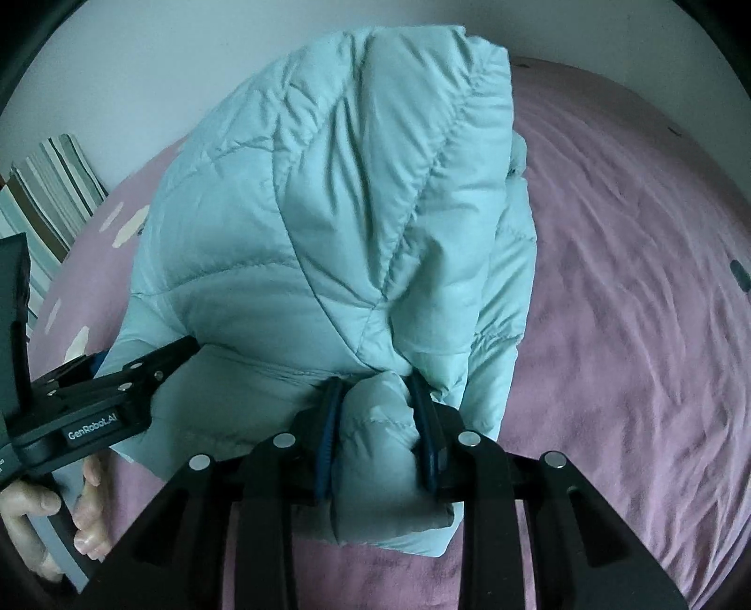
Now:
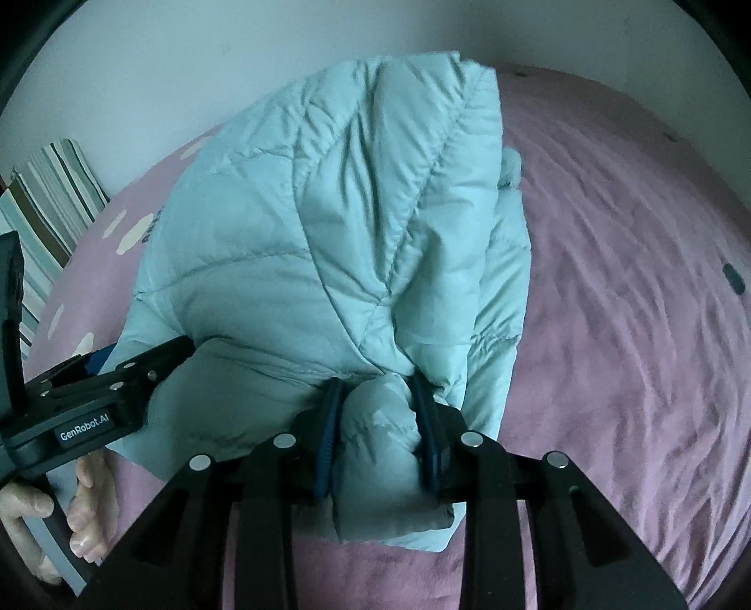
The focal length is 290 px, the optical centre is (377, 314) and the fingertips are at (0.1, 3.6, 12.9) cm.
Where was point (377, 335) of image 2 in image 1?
[374, 340]
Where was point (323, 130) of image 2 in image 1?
[303, 117]
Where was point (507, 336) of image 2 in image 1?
[508, 335]
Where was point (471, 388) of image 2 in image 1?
[471, 387]
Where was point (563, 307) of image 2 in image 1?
[569, 298]
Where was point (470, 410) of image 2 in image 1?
[469, 409]
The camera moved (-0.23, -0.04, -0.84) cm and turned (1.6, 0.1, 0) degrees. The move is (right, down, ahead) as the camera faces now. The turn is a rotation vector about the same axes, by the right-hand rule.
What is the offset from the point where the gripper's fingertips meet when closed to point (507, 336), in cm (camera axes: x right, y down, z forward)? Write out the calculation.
Match in image 1: (508, 335)
Lens distortion: small
Without the rotation = (508, 335) rotated by (-1.6, -0.1, 0) degrees = (508, 343)
Shift in y = 343 - 336 = 7 px, too small to triangulate
Depth by eye: about 12.4 cm
Right of the camera: about 6.0 cm
Down from the camera: about 1.0 cm
From the fingertips = (right, down, depth) - fingertips = (6.0, 1.0, 12.4) - (0.1, 3.6, 12.9) = (5.9, -2.6, -0.5) cm
Between the fingers? no
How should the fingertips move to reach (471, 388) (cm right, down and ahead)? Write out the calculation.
Match in image 1: (471, 387)
Lens distortion: small
Without the rotation = (471, 387) rotated by (-1.6, -0.1, 0) degrees = (471, 396)
Shift in y = 396 - 388 = 8 px, too small to triangulate
Depth by eye: about 11.9 cm
Right of the camera: about 4.1 cm
Down from the camera: about 3.3 cm
From the fingertips = (right, down, depth) - fingertips = (4.1, 3.3, 11.9) - (0.1, 3.6, 12.9) = (4.0, -0.3, -1.0) cm
Between the fingers? maybe
